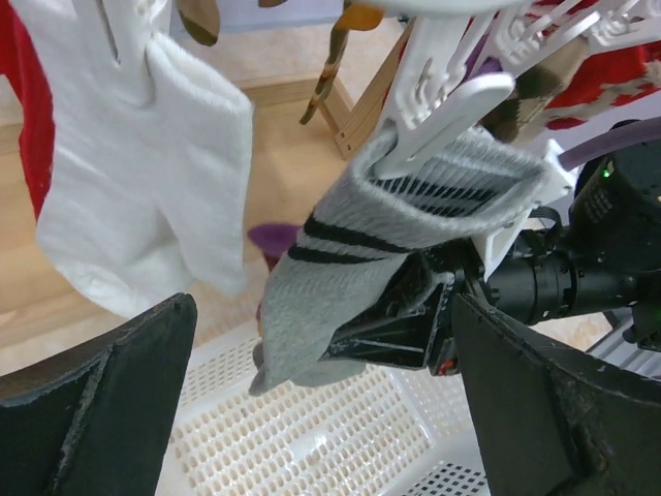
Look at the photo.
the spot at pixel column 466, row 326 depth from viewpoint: 13.6 centimeters
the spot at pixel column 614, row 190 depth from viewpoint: 20.7 centimeters
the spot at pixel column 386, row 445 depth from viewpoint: 51.5 centimeters
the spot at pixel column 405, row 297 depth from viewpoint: 24.5 centimeters
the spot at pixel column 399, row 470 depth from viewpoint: 50.8 centimeters
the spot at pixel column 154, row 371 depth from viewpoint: 11.2 centimeters
